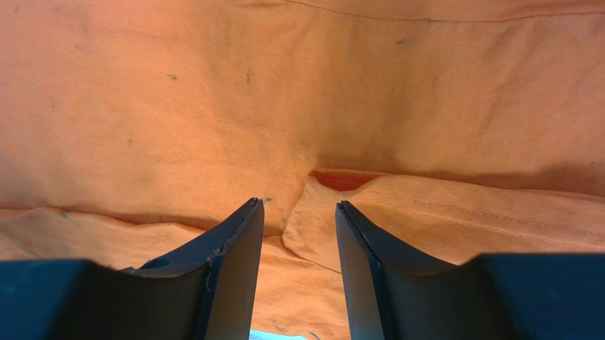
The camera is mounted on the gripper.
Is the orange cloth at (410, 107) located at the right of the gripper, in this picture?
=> Yes.
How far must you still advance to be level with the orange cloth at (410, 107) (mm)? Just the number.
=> 31
